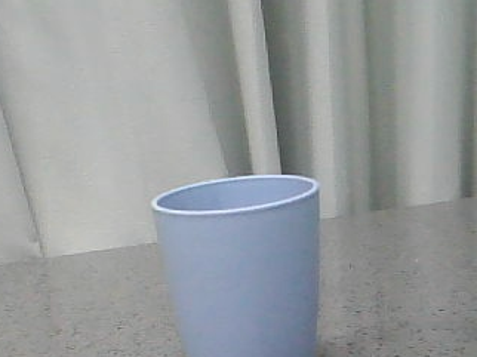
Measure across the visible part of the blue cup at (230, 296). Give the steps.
Actual size ~ 6.6 cm
Endpoints: (172, 298), (318, 295)
Size in pixels = sqrt((318 - 172)**2 + (298 - 295)**2) = 146 px
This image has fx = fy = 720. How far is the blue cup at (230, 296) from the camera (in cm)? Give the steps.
Depth = focal length * actual size / size in pixels = 720 * 6.6 / 146 = 32.5 cm
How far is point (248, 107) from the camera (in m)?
0.675
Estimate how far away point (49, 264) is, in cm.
66.4
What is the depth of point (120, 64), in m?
0.642
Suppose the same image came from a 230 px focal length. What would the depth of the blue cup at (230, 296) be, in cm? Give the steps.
Depth = focal length * actual size / size in pixels = 230 * 6.6 / 146 = 10.4 cm
